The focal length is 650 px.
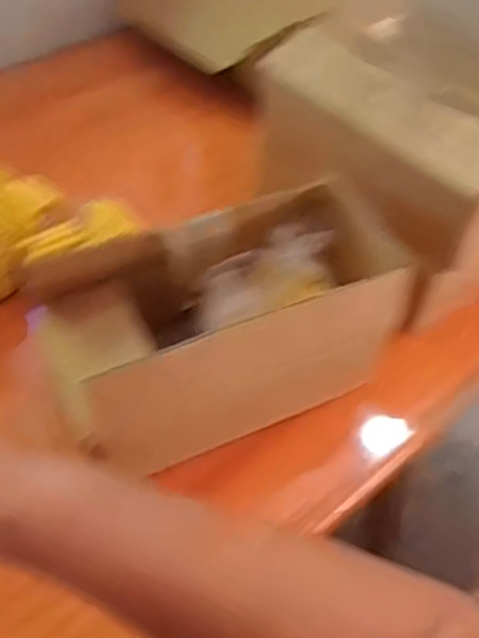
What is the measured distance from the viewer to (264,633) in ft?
0.871

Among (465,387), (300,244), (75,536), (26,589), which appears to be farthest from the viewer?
(465,387)

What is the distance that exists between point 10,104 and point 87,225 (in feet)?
0.874

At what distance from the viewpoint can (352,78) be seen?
46.2cm

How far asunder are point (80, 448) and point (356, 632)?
0.182 metres

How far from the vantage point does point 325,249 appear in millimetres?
454

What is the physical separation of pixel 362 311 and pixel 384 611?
0.193 metres

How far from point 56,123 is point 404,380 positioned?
481 mm

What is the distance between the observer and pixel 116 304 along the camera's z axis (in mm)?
425

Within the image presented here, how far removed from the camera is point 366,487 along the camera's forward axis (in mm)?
455

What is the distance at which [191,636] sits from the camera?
0.266 metres

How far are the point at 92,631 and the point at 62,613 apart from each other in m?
0.022

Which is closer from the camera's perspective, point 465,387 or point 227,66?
point 465,387

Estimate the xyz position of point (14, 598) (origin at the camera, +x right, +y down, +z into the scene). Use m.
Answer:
(-0.132, 0.164, 0.393)

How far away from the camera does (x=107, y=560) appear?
0.266 metres

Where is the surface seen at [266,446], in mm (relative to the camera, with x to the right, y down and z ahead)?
(19, 89, 459)

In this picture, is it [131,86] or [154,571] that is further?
[131,86]

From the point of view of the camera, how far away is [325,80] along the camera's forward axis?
0.472 meters

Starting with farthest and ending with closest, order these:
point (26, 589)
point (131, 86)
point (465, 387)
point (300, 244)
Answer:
point (131, 86)
point (465, 387)
point (300, 244)
point (26, 589)

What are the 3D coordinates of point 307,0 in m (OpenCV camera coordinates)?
(0.075, -0.354, 0.705)

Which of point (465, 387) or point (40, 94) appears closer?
point (465, 387)

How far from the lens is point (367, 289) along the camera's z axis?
403 millimetres
